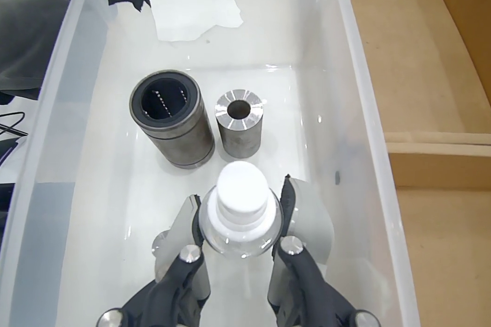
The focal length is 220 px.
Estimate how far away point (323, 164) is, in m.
0.186
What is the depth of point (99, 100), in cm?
17.8
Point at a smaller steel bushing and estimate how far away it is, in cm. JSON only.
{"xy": [240, 123], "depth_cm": 17.0}
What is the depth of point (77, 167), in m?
0.149
